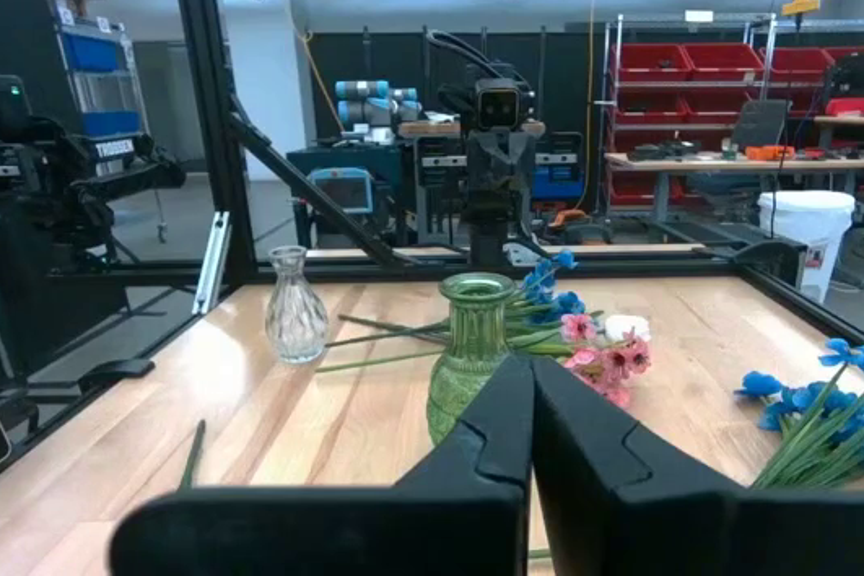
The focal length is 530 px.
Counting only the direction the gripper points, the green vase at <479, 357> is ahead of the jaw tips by 20 cm.
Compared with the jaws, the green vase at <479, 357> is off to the left.
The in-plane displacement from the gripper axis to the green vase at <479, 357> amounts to 1 cm left and 10 cm down.
